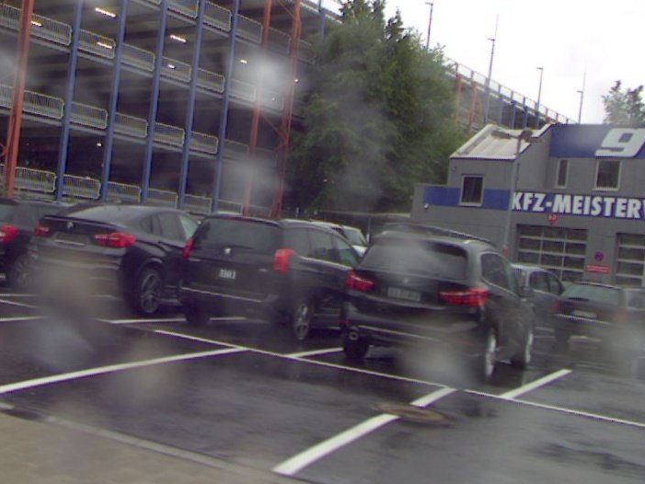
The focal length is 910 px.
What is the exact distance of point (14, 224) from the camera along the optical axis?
14400 millimetres

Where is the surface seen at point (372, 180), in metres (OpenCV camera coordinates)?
(2.46, -3.13, 49.13)

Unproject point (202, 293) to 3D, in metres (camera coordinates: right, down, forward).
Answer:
(-1.64, 0.68, 12.31)

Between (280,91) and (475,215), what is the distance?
62.6ft

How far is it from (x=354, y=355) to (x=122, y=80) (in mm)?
34148

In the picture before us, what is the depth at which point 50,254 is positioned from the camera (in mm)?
12691

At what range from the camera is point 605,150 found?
4700 cm

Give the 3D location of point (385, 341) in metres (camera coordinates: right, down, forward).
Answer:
(0.70, 1.12, 10.83)

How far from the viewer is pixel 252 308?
1195 cm

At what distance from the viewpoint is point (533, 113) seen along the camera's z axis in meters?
80.4

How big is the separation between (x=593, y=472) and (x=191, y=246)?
6996 millimetres

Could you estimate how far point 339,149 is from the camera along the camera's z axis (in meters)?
47.5

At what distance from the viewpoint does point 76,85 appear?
147 ft

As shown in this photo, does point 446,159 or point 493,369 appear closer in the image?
point 493,369

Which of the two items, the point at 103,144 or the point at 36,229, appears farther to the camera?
the point at 103,144

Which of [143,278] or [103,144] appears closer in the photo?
[143,278]

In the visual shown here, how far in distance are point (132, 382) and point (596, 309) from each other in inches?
601

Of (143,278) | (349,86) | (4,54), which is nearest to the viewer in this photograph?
(143,278)

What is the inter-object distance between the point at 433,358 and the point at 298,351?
1.99 metres

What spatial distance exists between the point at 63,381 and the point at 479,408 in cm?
397

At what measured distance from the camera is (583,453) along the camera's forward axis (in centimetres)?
754

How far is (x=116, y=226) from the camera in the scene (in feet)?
40.8

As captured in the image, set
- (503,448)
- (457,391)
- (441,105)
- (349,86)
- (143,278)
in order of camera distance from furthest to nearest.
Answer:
(441,105)
(349,86)
(143,278)
(457,391)
(503,448)
